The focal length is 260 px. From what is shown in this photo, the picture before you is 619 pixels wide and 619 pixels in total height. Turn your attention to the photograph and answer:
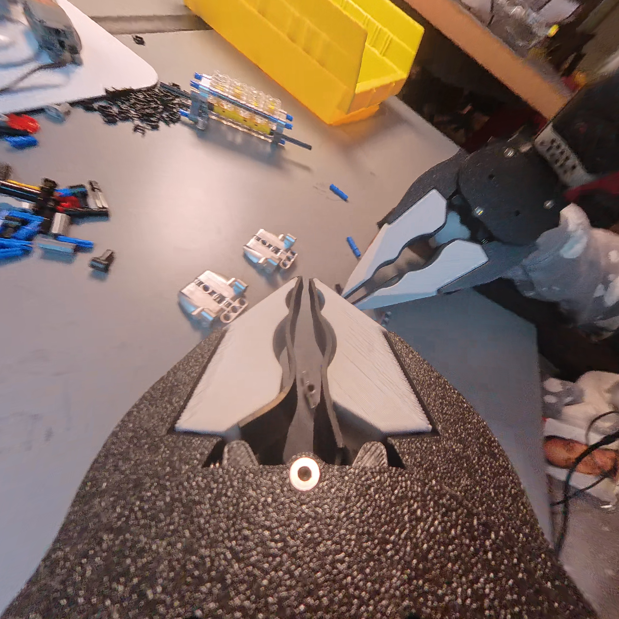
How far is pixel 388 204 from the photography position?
334mm

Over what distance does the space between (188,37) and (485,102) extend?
922 millimetres

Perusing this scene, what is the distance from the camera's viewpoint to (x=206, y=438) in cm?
6.3

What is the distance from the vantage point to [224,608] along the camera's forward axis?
0.122 ft

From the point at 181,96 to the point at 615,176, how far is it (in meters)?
1.12

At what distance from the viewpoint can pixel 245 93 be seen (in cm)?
24.3

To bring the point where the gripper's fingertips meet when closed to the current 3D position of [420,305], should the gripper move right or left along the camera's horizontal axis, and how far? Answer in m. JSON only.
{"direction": "right", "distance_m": 0.113}

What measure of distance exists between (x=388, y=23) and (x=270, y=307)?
548mm

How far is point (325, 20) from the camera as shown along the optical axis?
281 millimetres

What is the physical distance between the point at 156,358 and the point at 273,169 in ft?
0.73

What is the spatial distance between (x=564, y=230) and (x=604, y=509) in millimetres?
236

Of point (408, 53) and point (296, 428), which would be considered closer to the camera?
point (296, 428)

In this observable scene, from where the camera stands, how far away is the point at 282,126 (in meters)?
0.26

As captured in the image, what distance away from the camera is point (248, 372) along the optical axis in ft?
0.26

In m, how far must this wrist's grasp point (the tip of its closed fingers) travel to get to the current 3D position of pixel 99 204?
0.16

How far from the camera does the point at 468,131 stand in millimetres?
1448

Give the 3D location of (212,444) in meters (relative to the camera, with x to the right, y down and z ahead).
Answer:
(-0.023, 0.032, 0.061)

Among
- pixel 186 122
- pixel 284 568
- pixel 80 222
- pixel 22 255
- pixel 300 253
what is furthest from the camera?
pixel 186 122

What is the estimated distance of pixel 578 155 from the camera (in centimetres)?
14.2

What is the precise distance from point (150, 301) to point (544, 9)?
2.464 ft

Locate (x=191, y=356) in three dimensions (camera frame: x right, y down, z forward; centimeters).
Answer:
(-3.9, 1.6, 8.6)

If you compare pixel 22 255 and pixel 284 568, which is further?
pixel 22 255

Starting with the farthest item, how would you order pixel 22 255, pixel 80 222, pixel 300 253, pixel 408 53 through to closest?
pixel 408 53, pixel 300 253, pixel 80 222, pixel 22 255

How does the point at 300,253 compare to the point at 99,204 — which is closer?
the point at 99,204

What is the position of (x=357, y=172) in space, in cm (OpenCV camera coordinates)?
(6.2, -17.9, 34.0)

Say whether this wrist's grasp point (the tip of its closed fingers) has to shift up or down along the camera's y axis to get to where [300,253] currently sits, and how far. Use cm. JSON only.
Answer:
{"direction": "up", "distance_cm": 3.6}

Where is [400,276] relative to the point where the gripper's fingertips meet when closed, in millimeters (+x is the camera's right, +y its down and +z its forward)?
(68, -11, 42)
